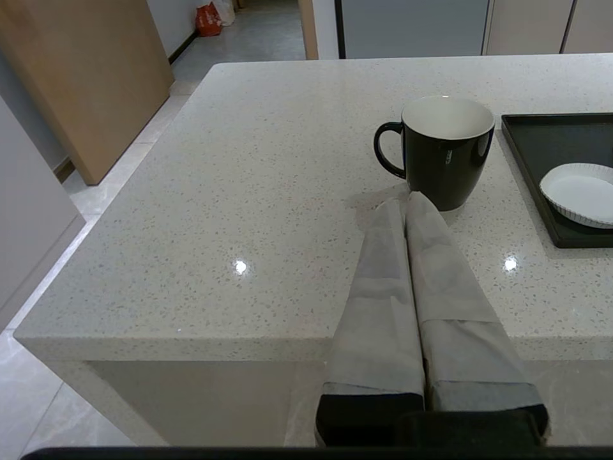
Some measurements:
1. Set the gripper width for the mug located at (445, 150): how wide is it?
9.9 centimeters.
